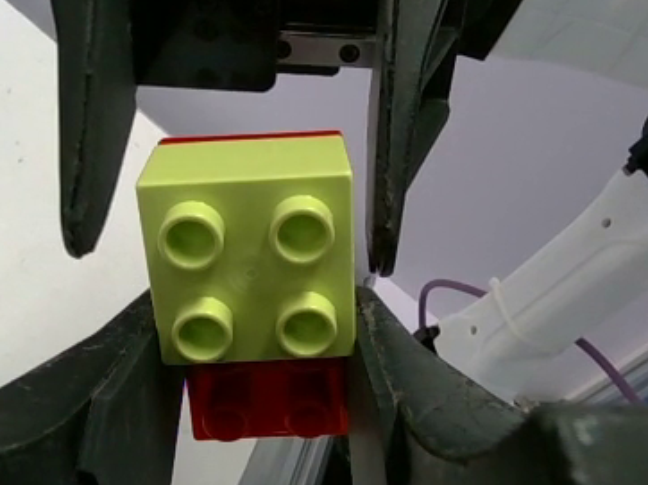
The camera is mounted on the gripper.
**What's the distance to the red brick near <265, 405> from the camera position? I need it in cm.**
13 cm.

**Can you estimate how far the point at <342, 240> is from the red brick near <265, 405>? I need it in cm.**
4 cm.

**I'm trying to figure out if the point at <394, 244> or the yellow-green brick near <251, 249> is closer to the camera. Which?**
The yellow-green brick near <251, 249>.

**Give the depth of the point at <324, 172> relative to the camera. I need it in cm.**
10 cm.

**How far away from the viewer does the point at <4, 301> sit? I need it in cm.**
49 cm.

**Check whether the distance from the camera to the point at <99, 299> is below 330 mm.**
No.

